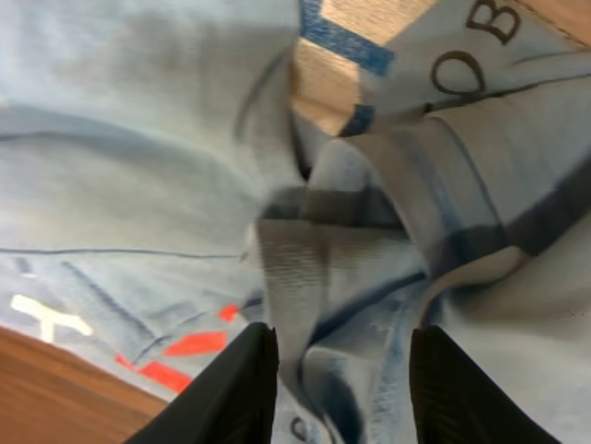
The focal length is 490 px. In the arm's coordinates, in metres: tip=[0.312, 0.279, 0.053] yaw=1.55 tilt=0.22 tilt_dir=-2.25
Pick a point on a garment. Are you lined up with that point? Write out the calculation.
Garment: pixel (96, 205)
Where the gripper would land: (359, 285)
Error right in the picture ≈ -0.080 m
Error up in the picture ≈ 0.010 m
Picture right, in the arm's axes = (cos(yaw), sin(yaw)) = (cos(1.55), sin(1.55)) = (0.021, 1.000)
Picture up, in the arm's axes = (-sin(yaw), cos(yaw)) = (-1.000, 0.021)
Move = error right × picture right + error up × picture up = -0.080 × (0.021, 1.000) + 0.010 × (-1.000, 0.021) = (-0.012, -0.080) m
Goal = tip + move = (0.312, 0.279) + (-0.012, -0.080) = (0.300, 0.199) m
Length of the move = √((-0.012)² + (-0.080)²) = 0.081 m
Lined up (within 0.02 m)? 0.081 ≥ 0.02, so no
